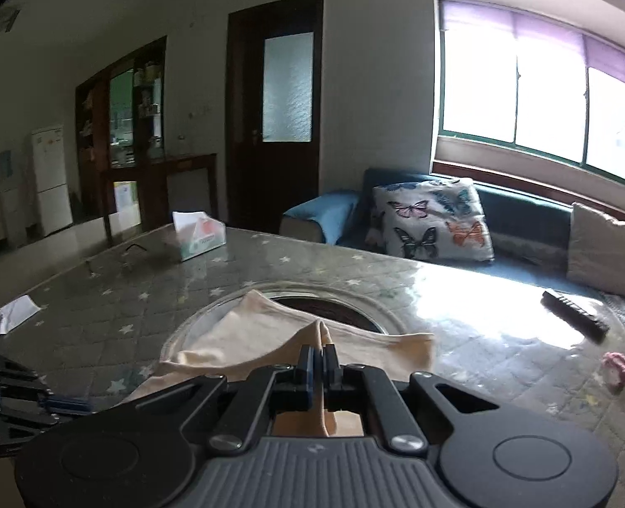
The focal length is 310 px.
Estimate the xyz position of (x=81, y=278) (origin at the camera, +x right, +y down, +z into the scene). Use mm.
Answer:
(-495, 41, 526)

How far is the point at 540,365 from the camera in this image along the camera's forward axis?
317 mm

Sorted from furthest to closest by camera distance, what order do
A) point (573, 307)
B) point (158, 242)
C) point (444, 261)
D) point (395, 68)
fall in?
point (395, 68), point (444, 261), point (158, 242), point (573, 307)

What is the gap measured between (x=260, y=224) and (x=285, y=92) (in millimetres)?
1204

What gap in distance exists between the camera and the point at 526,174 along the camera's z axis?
6.660 feet

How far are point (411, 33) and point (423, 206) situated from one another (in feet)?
4.027

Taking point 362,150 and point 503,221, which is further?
point 362,150

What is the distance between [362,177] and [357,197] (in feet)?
0.804

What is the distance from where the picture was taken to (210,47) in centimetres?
216.4

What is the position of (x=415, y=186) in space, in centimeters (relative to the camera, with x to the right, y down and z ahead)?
(58.7, -39.1, 167.3)

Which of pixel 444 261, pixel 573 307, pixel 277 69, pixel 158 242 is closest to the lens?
pixel 573 307

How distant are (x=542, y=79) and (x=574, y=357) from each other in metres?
2.739

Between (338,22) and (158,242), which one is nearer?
(158,242)

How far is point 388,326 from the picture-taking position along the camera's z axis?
421 millimetres

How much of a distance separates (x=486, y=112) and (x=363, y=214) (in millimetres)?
1562

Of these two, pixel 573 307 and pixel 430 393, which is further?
pixel 573 307

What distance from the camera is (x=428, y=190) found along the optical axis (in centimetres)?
163.3

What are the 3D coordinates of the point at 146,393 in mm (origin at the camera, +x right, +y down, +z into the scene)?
(-172, 140, 262)

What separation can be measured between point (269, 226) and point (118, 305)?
2279 mm

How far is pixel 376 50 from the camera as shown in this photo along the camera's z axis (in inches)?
68.30

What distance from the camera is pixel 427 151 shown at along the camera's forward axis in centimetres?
186.0

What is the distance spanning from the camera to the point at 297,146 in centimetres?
238.6

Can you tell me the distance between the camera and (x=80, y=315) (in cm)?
40.7
